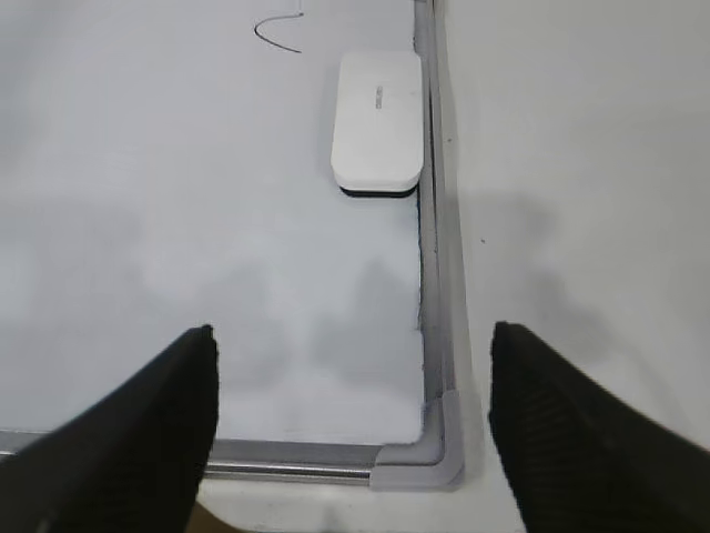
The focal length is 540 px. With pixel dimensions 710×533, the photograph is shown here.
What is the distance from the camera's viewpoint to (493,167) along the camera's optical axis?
403mm

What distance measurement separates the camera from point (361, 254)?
35.4cm

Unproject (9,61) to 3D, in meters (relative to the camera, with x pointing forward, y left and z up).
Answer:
(0.466, 0.296, 0.157)

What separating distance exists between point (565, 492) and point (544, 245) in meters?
0.30

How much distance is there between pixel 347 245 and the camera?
1.173 feet

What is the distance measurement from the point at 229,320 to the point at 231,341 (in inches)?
0.56

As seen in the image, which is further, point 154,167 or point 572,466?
point 154,167

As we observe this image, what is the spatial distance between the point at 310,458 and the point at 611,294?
21.0 centimetres

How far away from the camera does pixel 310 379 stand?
0.31 metres

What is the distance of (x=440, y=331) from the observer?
33.0 centimetres

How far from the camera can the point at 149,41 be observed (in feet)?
1.57

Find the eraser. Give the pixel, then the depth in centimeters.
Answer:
(377,121), 38.0 centimeters

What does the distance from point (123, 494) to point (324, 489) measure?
236mm

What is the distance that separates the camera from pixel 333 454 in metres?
0.29

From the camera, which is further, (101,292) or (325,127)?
(325,127)

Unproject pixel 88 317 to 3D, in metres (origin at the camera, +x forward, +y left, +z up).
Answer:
(0.334, 0.164, -0.043)

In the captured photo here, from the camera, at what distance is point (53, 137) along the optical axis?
416 mm

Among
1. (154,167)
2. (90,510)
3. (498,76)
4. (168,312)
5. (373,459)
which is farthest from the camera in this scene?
(498,76)
